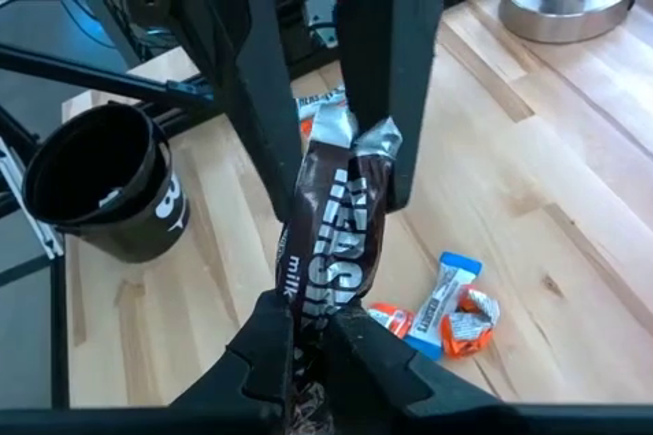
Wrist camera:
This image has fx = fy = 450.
(1) Does the black basket at (104, 179) fit in 10 cm of space side to side?
Solution: no
